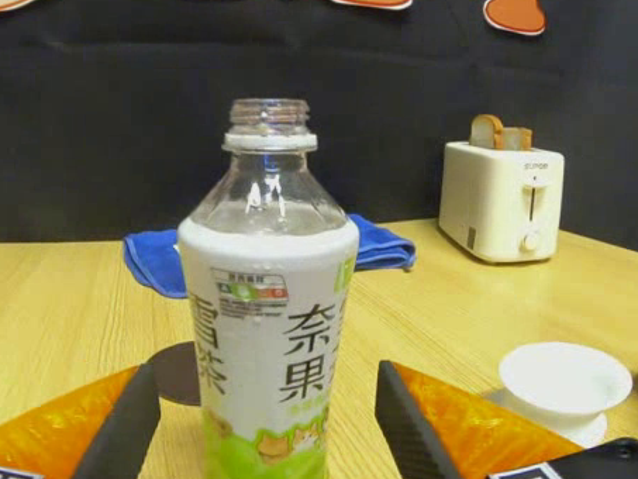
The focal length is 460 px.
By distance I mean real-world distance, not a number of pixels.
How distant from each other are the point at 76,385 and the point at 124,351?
6.3cm

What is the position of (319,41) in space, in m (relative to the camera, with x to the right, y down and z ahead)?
(0.006, -0.314, 0.578)

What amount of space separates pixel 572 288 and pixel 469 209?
195 mm

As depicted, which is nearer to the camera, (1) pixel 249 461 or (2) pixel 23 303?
(1) pixel 249 461

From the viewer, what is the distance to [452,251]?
0.61m

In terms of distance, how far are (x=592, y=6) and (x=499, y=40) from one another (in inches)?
13.03

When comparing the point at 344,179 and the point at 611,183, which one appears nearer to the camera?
the point at 344,179

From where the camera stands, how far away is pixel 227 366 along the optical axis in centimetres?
15.1

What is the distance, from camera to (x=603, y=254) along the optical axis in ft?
1.87

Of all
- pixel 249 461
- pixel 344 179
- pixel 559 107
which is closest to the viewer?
pixel 249 461

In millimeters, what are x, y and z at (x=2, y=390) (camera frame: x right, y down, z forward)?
(-225, 138, 255)

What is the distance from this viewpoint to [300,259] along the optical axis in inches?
5.38

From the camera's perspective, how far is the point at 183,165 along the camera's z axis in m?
0.58

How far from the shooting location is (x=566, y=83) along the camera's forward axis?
757 millimetres

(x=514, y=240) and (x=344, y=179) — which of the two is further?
(x=344, y=179)

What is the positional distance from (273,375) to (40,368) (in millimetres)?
258

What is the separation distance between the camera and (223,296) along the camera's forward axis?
0.14m

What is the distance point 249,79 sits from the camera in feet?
1.86

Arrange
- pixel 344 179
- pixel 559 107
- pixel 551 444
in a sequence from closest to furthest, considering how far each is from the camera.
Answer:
pixel 551 444
pixel 344 179
pixel 559 107

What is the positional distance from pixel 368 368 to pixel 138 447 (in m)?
0.24

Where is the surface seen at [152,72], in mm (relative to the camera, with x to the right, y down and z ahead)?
(-215, -244, 519)

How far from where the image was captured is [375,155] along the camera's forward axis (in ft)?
2.19

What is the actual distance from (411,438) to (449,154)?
0.62 metres
